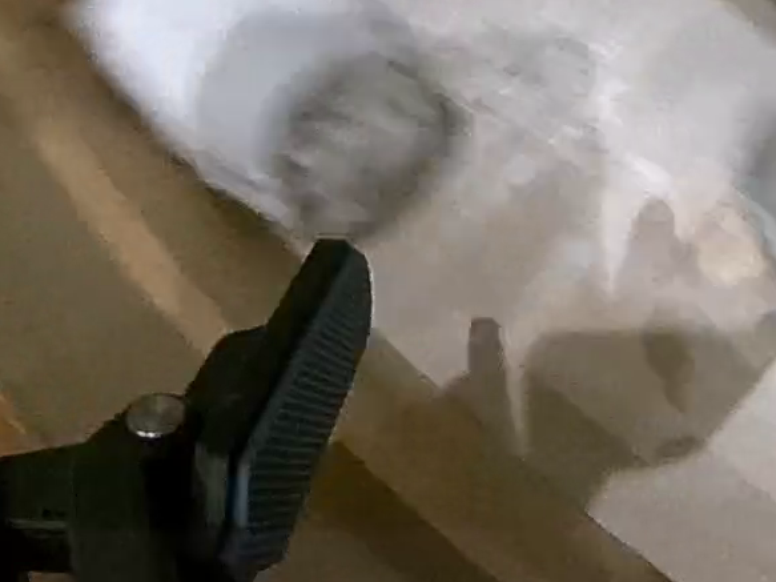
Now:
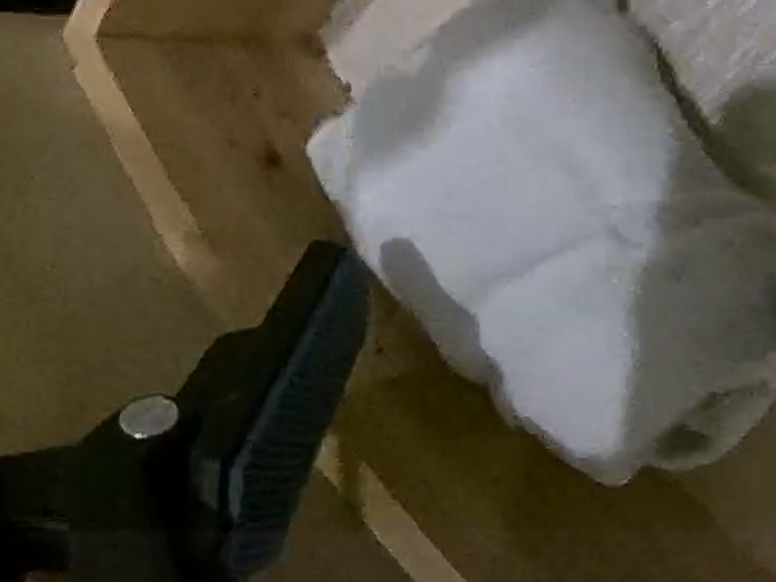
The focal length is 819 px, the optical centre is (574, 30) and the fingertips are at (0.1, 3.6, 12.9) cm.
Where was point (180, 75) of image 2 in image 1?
out of view
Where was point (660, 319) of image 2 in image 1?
[323, 111]
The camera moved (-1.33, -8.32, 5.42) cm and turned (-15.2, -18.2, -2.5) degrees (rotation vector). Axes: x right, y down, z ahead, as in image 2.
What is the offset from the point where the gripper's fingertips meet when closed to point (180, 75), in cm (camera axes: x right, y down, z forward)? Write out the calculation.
In image 1: out of view, so can't triangulate
Depth ≈ 15.8 cm
Right of the camera ≈ -8.3 cm
Down from the camera ≈ 0.9 cm
Offset = (right, down, depth) - fingertips = (-8.3, 0.9, 15.8) - (0.1, 3.6, 12.9) = (-8.4, -2.7, 2.9) cm
Would the fingertips close on that exact spot? no
